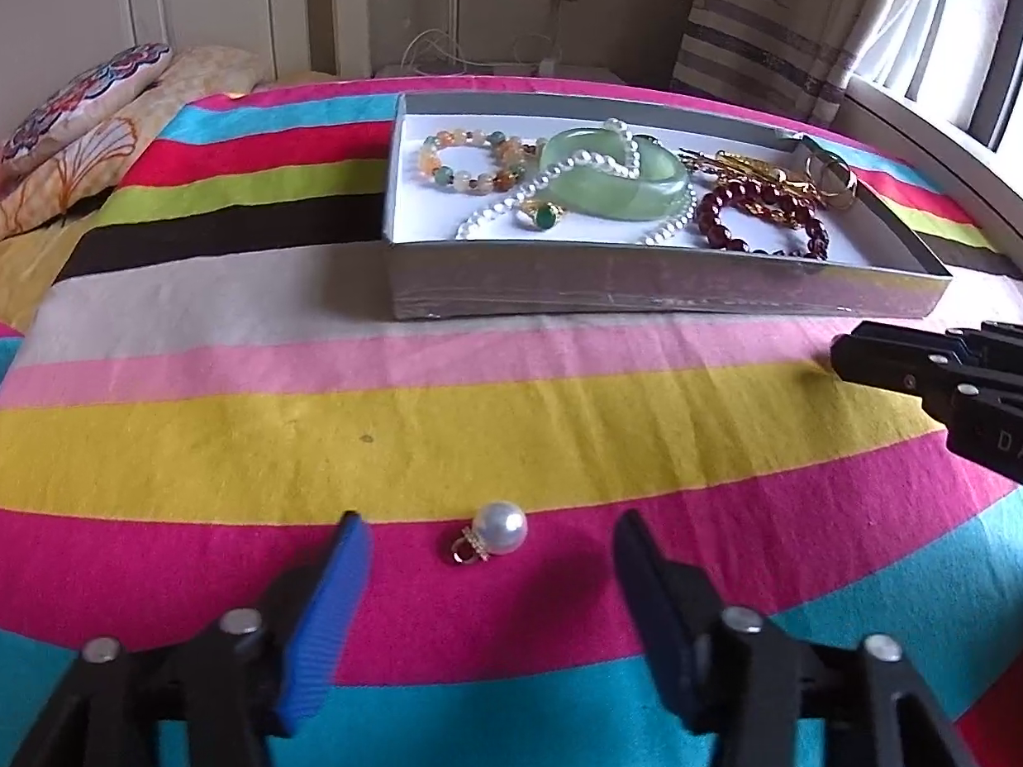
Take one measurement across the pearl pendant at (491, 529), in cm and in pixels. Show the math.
True size ≈ 1.9 cm
Edges: (455, 541), (526, 519)
Size in the image = √((526 - 455)² + (541 - 519)²) = 74 px
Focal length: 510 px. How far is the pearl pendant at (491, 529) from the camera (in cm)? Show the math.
Depth = focal length × true size / size in the image = 510 × 1.9 / 74 = 13.1 cm
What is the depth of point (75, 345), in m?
0.165
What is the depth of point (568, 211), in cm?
22.7
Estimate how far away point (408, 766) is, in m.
0.092
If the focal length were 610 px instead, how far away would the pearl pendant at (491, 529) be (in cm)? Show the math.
Depth = focal length × true size / size in the image = 610 × 1.9 / 74 = 15.7 cm
